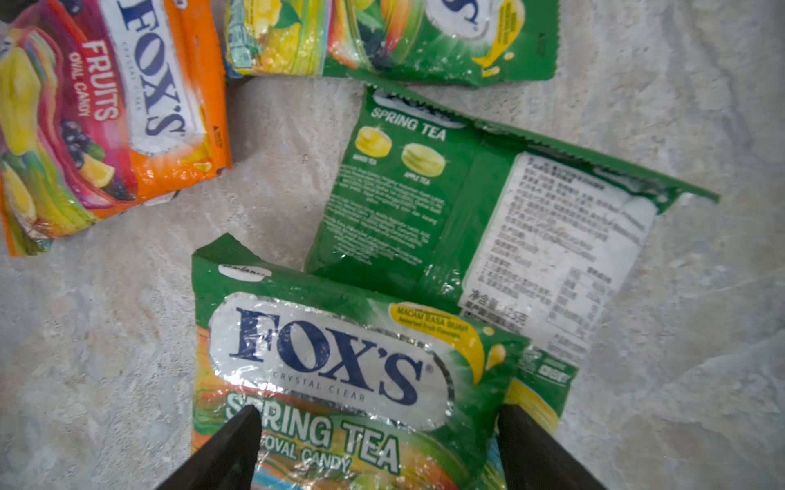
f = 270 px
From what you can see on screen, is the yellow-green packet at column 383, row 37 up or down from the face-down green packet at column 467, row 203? up
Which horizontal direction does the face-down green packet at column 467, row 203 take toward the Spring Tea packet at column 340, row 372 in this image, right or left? left
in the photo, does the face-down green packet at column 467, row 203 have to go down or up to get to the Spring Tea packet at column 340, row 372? down
